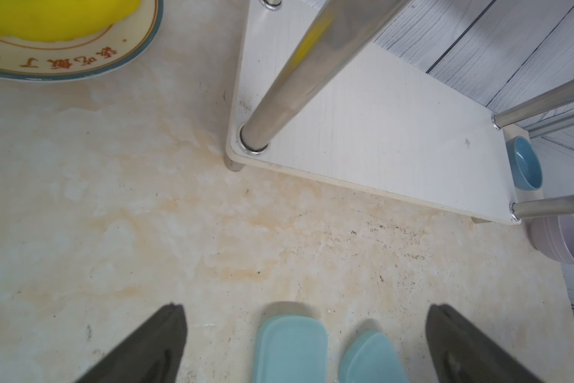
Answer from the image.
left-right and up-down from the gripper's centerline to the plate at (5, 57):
Left 226 millimeters, up 68 millimeters.
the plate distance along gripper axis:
152 millimeters.
